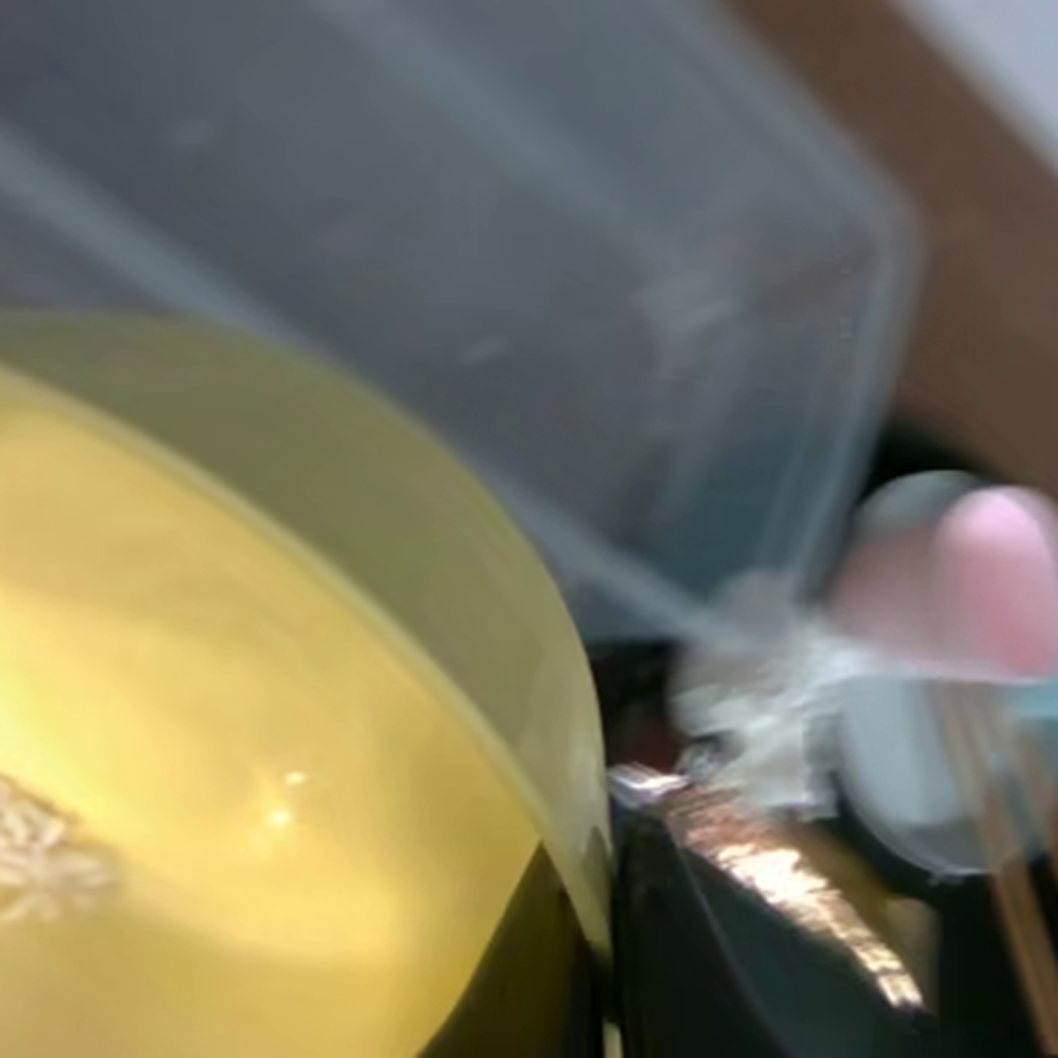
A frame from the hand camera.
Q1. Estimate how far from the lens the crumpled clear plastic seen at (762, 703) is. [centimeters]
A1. The depth is 33.2 centimeters.

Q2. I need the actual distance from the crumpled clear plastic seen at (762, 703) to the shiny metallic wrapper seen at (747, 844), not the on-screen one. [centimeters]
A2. It comes to 6.8 centimeters.

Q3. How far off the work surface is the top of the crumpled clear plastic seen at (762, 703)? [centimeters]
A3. Its top is 10.6 centimeters up.

